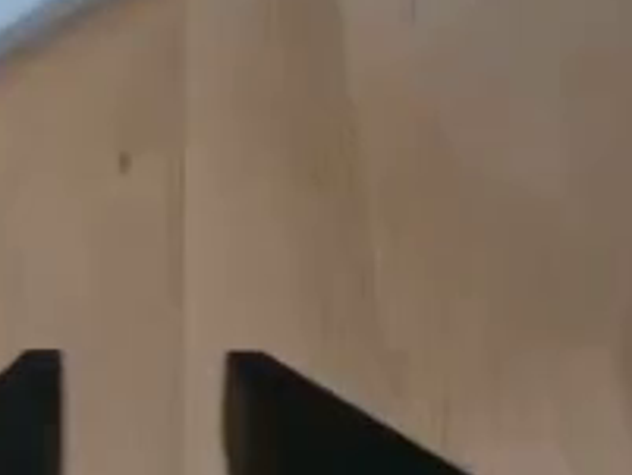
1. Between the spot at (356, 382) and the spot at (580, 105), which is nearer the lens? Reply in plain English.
The spot at (356, 382), by the look of it.
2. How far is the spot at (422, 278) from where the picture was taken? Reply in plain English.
23.5 centimeters, roughly.
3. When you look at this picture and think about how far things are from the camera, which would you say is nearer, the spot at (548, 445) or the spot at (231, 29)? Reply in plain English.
Closer: the spot at (548, 445)
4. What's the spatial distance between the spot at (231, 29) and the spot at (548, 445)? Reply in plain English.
About 14.0 centimeters apart.
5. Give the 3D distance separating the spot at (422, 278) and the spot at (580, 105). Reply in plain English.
roughly 6.2 centimeters
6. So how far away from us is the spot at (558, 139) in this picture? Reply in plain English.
Somewhere near 25.7 centimeters.
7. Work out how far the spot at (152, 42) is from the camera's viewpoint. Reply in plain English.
Roughly 28.5 centimeters from the viewpoint.
